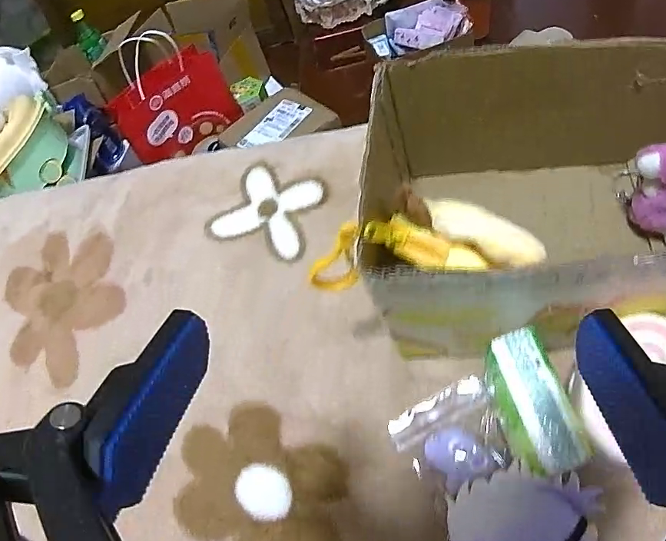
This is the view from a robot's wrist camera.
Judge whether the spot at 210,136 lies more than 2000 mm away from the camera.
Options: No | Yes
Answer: No
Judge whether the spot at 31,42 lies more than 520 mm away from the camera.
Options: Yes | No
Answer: Yes
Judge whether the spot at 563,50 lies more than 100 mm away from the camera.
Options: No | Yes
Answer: Yes
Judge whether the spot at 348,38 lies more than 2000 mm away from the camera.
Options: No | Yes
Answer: No
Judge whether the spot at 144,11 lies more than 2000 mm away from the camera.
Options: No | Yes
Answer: No
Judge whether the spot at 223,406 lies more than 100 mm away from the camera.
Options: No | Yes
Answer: Yes
